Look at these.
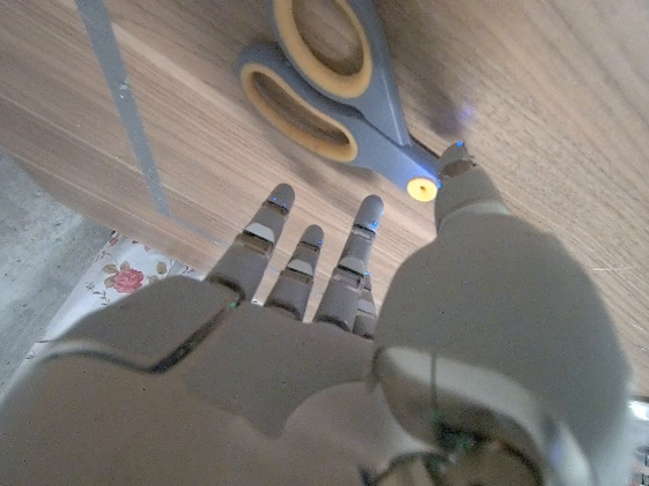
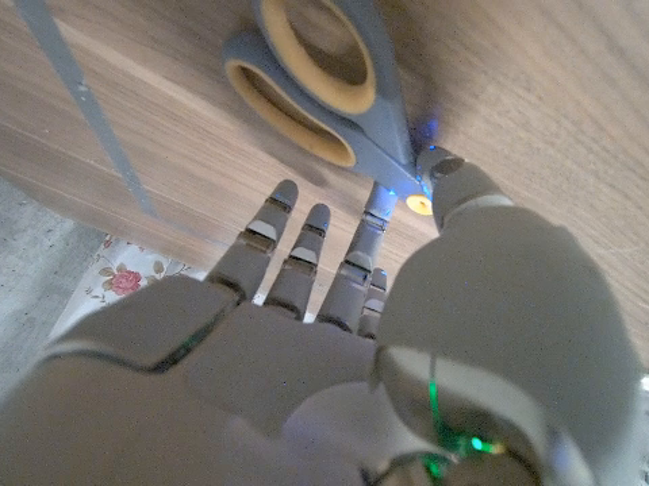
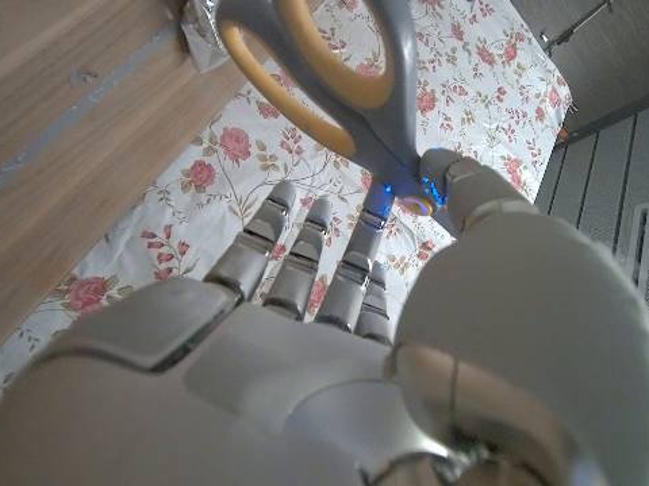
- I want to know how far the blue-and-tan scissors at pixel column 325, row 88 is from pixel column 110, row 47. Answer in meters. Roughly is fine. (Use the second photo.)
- approx. 0.12 metres
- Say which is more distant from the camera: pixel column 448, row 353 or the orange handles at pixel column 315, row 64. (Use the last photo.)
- the orange handles at pixel column 315, row 64
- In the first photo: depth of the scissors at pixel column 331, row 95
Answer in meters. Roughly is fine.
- approx. 0.14 metres
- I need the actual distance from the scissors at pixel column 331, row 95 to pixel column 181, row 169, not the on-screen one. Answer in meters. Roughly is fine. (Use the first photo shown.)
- approx. 0.20 metres
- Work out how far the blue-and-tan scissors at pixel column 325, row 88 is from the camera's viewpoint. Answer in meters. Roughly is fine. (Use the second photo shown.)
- approx. 0.11 metres
